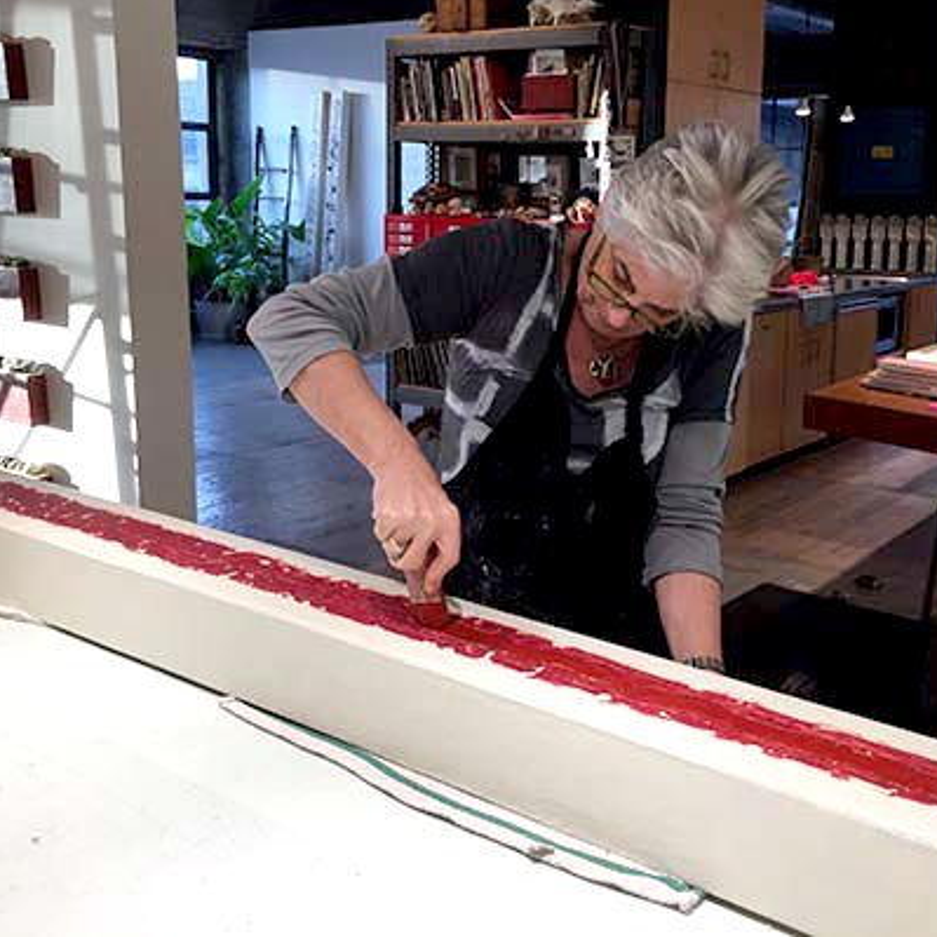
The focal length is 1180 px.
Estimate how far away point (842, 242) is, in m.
8.047
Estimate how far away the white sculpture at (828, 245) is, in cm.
809.4
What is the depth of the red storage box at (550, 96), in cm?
503.9
